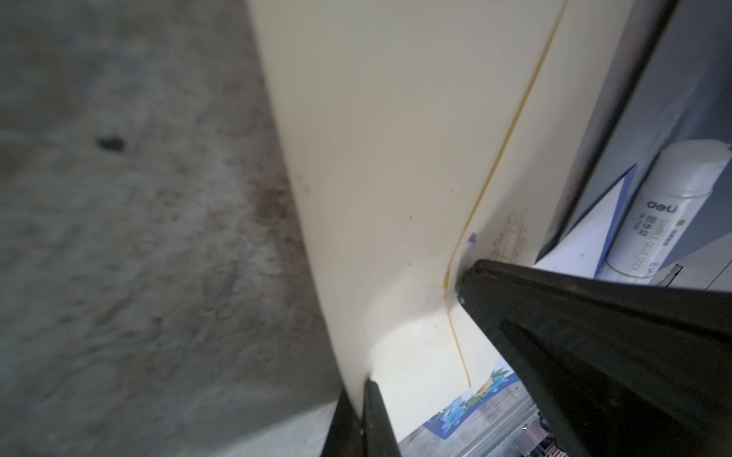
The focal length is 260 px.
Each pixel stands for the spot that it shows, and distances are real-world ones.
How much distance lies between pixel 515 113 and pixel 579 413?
0.291 ft

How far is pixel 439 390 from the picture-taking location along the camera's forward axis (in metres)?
0.136

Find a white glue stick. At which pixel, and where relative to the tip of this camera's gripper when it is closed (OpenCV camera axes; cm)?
(653, 221), offset (17.4, -6.3, 5.4)

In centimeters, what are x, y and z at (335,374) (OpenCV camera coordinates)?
(-0.6, 4.1, 8.7)

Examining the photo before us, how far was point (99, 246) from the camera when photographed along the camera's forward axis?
4.0 cm

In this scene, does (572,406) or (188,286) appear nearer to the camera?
(188,286)

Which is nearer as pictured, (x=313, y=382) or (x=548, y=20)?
(x=548, y=20)

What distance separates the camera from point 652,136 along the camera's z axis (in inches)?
4.73

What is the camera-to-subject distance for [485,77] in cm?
6.0

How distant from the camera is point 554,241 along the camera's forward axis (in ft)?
0.401

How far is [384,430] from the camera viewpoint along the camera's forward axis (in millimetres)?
67

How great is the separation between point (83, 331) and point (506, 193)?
110 mm

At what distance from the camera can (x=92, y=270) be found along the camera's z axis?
41mm

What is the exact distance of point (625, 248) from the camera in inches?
6.48

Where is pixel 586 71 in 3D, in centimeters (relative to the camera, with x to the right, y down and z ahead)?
(7.0, -4.9, 7.7)

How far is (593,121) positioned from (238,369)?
0.138 meters

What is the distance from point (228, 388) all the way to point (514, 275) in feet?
0.286

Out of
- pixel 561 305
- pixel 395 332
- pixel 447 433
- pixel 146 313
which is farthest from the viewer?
pixel 447 433
